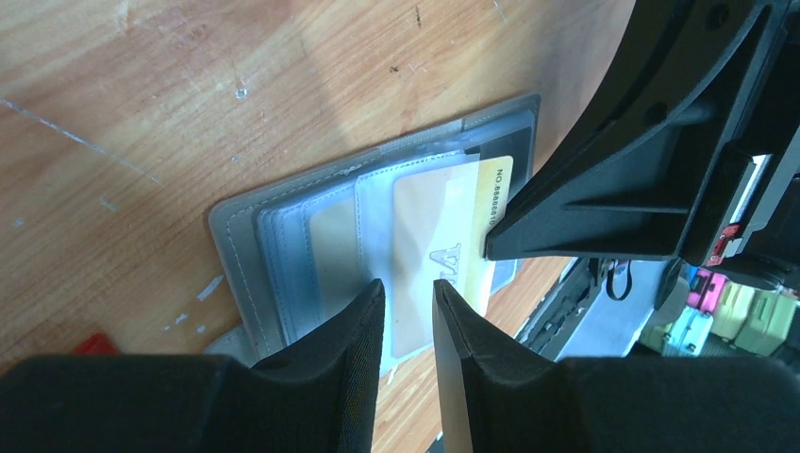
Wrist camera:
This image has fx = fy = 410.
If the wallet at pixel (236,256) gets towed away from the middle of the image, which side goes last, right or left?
right
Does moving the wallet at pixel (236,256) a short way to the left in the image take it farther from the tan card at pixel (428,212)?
yes
